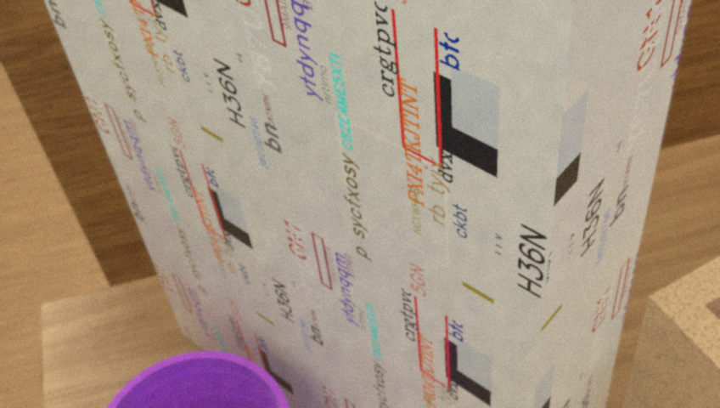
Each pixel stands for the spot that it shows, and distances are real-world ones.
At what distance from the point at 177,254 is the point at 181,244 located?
0.01 meters

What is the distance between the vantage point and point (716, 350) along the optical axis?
0.29 metres

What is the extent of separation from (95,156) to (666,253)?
38.2 centimetres

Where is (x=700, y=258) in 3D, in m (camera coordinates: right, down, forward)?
(0.168, 0.027, 0.464)

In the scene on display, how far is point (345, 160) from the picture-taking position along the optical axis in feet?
0.80

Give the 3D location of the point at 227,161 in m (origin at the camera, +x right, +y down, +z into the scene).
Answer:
(-0.042, -0.013, 0.295)

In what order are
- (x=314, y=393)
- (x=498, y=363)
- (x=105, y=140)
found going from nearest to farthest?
(x=498, y=363), (x=105, y=140), (x=314, y=393)

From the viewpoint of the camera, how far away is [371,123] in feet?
0.74

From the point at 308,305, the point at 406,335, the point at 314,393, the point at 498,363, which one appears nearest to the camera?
the point at 498,363

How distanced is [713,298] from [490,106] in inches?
6.06

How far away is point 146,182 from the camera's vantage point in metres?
0.36

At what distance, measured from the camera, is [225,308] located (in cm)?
39.1

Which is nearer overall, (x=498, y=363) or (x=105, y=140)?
(x=498, y=363)

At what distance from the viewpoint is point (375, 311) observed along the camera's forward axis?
0.29 m

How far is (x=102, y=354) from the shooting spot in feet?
1.50

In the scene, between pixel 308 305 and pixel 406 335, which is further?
pixel 308 305

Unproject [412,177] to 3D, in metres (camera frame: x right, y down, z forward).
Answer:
(0.013, -0.006, 0.228)

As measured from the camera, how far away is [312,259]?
0.30 metres

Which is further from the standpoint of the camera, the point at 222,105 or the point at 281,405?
the point at 281,405

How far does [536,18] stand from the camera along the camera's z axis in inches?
6.57

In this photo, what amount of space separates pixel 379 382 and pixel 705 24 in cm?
48.5

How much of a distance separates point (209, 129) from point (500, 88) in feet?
0.42

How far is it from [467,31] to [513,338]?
95 mm
